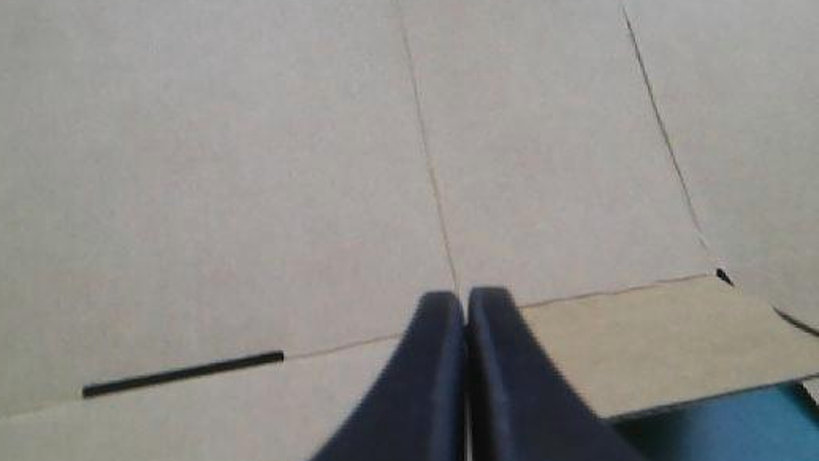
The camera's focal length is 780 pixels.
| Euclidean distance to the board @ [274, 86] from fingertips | 23 centimetres |
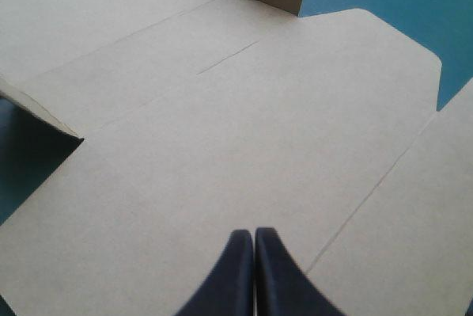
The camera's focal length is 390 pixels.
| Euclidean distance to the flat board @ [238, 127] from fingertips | 23 centimetres |
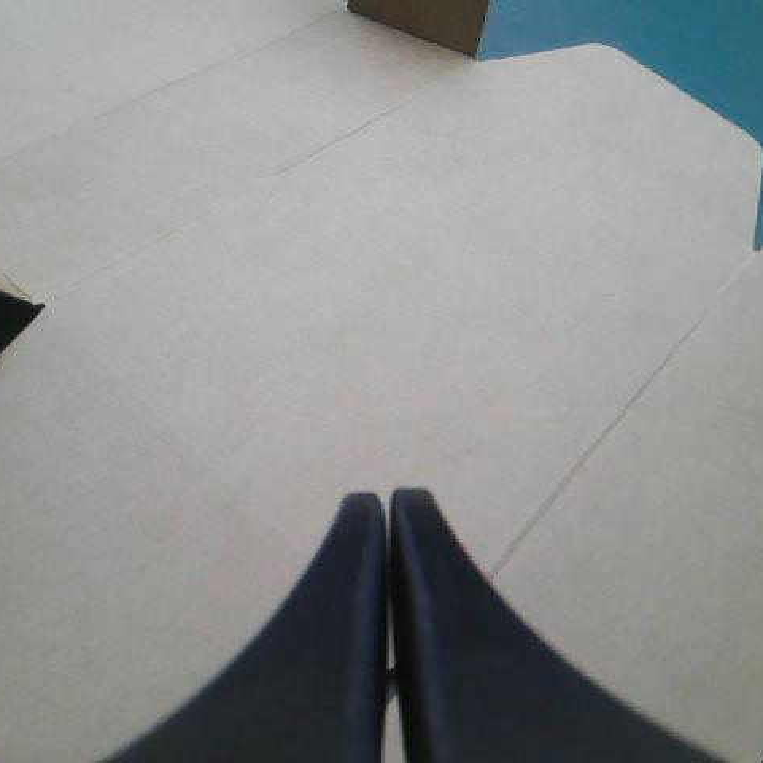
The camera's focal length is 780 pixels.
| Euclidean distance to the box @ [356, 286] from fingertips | 23 centimetres |
